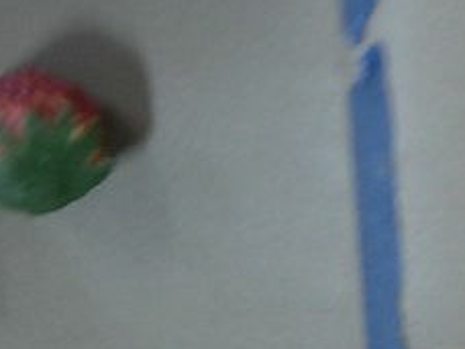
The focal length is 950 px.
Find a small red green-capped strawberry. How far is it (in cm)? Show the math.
Pixel: (31, 137)
Edges: (10, 72), (55, 208)
Size in pixels = sqrt((55 - 10)^2 + (208 - 72)^2) = 143 px
Actual size ≈ 3.1 cm
Distance from the camera = focal length * actual size / size in pixels = 950 * 3.1 / 143 = 20.6 cm
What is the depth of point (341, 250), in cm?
21.5
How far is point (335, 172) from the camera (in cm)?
21.1
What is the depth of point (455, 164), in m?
0.202
